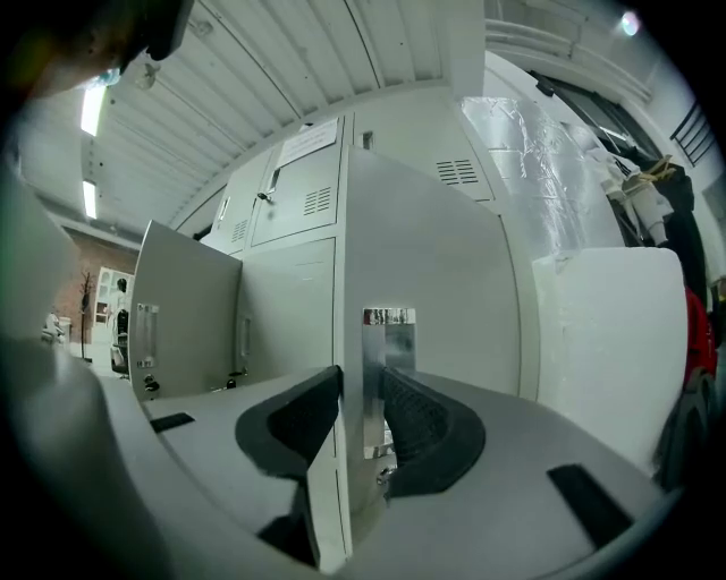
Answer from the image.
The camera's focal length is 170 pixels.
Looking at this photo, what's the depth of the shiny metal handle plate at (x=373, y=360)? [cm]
approx. 11.1 centimeters
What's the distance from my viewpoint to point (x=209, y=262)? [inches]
approx. 12.2 inches
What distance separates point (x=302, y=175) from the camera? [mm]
approx. 395 millimeters
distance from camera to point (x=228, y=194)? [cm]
approx. 55.2 centimeters
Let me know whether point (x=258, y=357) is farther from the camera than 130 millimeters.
yes
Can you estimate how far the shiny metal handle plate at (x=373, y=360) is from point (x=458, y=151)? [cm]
approx. 40.7 centimeters
